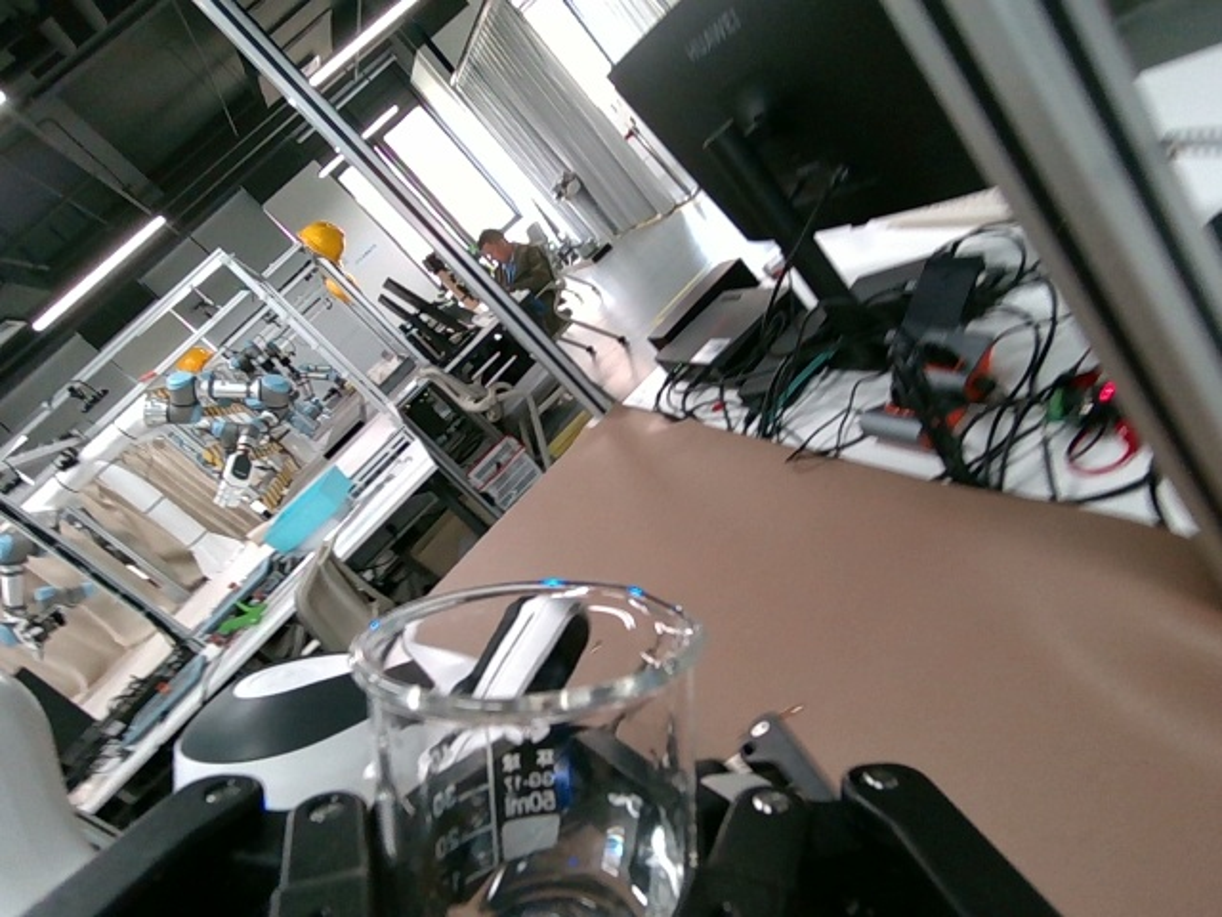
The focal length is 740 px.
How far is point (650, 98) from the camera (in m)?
0.942
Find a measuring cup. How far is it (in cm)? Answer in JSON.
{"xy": [531, 730], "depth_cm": 10.0}
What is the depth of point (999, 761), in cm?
44.0
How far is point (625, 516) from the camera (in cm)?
105.0
